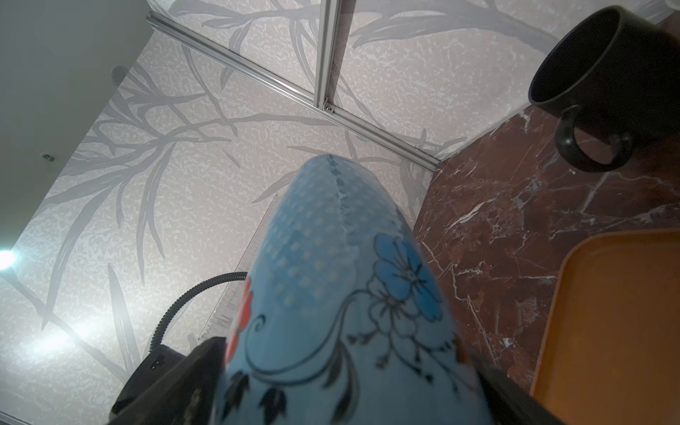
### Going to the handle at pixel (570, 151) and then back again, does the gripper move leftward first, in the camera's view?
no

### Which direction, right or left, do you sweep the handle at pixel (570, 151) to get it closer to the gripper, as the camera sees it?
left

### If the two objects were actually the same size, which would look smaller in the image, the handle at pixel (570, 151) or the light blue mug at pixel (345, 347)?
the handle

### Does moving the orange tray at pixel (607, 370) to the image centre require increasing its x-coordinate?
no

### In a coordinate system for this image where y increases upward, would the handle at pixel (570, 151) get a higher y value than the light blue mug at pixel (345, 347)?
yes

